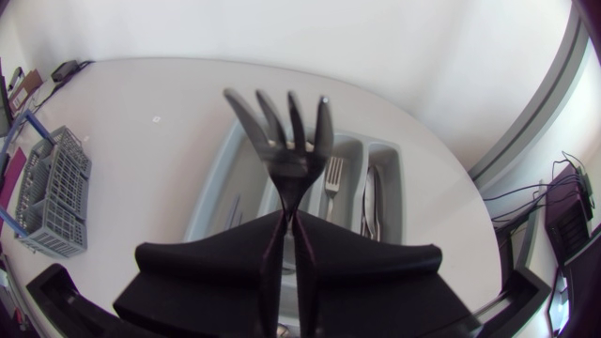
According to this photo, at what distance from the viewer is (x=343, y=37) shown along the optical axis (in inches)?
17.76

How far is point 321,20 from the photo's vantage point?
0.429 metres

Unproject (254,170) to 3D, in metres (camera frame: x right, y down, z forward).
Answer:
(-0.061, 0.020, 0.351)

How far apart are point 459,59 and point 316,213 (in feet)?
1.744

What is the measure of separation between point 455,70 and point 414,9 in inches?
8.09

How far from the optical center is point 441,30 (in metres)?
0.348

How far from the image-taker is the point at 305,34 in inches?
18.43

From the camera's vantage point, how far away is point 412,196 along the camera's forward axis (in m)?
0.348

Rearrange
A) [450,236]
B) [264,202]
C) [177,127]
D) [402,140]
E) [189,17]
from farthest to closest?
[189,17] → [402,140] → [177,127] → [450,236] → [264,202]

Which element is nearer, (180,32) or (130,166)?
(130,166)

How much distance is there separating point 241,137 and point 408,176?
327mm

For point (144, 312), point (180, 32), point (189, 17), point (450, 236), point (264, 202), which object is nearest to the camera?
point (144, 312)

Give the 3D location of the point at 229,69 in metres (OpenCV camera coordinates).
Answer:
(-0.172, -0.247, 0.536)

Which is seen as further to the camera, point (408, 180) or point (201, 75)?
point (201, 75)

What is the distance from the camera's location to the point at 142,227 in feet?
0.884

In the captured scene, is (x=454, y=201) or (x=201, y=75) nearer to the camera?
(x=454, y=201)

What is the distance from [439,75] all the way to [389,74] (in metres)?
0.147

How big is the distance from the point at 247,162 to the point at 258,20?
374 mm

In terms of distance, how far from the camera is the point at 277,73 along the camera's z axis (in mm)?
533

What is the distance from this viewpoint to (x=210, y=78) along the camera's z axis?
50.4cm

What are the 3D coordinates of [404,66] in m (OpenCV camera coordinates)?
(0.292, -0.239, 0.463)

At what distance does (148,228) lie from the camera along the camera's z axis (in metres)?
0.270

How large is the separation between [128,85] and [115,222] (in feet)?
1.460
